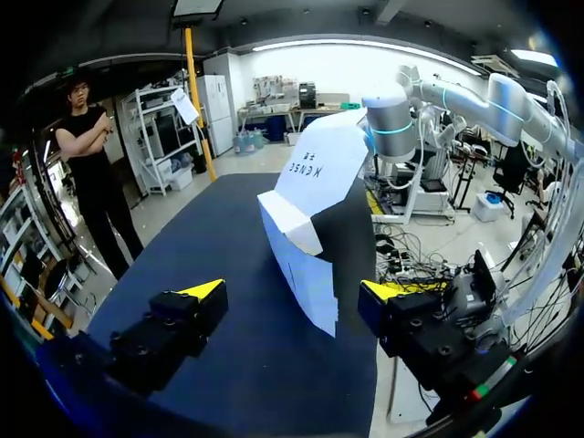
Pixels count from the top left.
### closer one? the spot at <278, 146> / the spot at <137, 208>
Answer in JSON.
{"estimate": "spot at <137, 208>"}

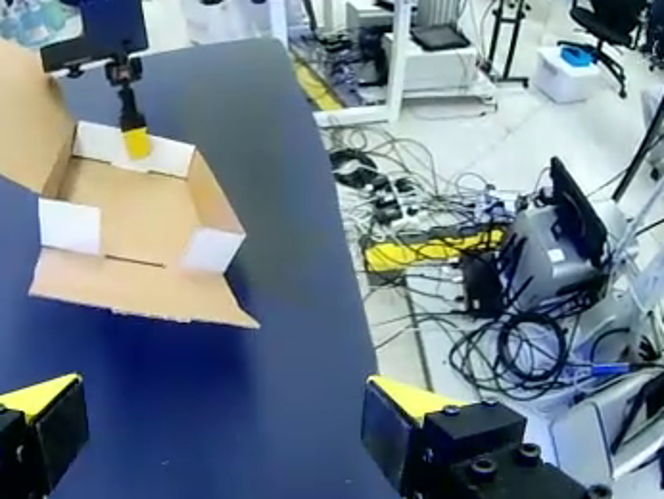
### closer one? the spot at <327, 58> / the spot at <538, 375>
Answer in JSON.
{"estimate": "spot at <538, 375>"}

